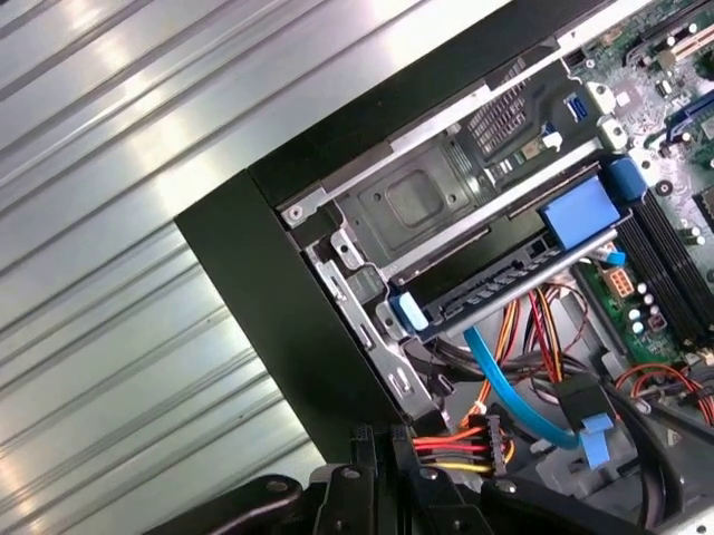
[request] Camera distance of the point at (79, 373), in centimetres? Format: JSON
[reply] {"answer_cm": 35.2}
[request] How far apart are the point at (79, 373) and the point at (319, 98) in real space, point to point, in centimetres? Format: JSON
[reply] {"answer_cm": 29.1}
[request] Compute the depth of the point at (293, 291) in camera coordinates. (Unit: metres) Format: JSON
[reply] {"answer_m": 0.172}
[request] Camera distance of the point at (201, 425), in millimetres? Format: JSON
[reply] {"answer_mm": 351}
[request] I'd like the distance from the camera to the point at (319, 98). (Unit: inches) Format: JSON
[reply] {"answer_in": 13.4}
